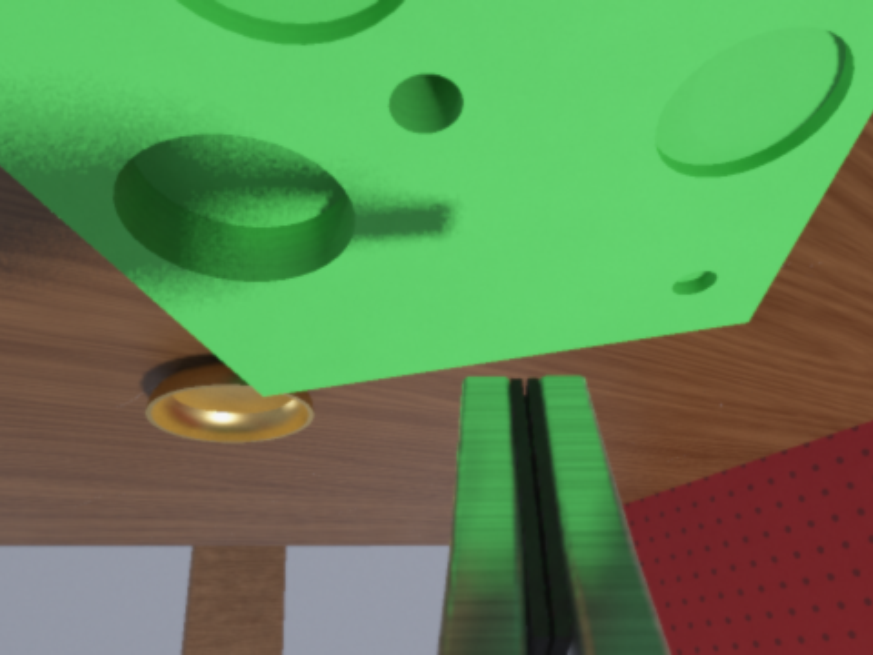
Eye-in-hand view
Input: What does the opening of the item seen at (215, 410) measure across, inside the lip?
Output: approximately 5.5 centimeters
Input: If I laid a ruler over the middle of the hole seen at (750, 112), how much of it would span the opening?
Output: approximately 3.5 centimeters
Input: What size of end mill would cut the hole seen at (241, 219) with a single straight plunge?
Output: approximately 4.6 centimeters
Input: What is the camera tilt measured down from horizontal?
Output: approximately 29 deg
